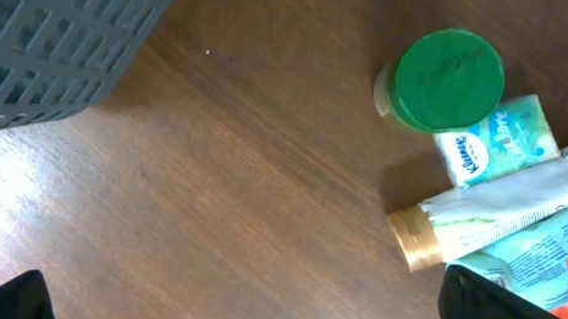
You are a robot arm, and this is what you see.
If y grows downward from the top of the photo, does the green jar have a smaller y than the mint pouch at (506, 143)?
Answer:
yes
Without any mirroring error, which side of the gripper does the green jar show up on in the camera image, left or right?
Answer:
right
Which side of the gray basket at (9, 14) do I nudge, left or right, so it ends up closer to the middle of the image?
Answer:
left
